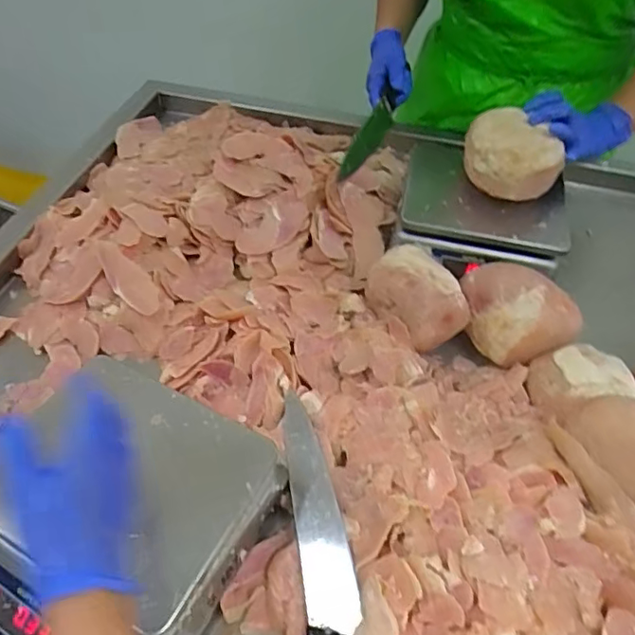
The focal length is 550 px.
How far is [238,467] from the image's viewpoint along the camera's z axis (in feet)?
1.63

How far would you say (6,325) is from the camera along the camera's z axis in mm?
703

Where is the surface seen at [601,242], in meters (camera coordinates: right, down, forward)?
(0.466, -0.125, 0.942)

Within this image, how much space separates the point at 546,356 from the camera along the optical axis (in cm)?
67.9

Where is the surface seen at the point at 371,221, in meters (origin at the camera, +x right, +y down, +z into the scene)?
(0.081, -0.148, 0.855)

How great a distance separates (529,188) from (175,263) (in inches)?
19.27

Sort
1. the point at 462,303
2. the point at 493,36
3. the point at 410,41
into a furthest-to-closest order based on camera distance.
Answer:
the point at 410,41, the point at 493,36, the point at 462,303

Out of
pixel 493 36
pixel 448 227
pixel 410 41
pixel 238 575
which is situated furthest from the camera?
pixel 410 41

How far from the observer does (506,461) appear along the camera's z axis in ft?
1.91

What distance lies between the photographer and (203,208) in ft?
2.59

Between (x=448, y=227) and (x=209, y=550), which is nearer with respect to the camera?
(x=209, y=550)

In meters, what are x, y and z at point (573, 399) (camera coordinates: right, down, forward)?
(0.283, 0.091, 0.633)

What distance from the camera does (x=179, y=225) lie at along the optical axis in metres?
0.77

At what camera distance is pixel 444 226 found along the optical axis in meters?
0.77

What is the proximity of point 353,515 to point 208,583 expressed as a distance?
0.15m

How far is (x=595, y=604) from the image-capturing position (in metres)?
0.51

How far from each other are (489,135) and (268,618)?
0.65 metres

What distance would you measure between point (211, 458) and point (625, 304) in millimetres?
737

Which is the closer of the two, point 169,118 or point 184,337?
point 184,337

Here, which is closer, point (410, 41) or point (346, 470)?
point (346, 470)

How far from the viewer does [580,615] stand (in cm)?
50.0

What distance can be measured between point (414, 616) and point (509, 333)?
13.82 inches

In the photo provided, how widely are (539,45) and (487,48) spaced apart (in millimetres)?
85
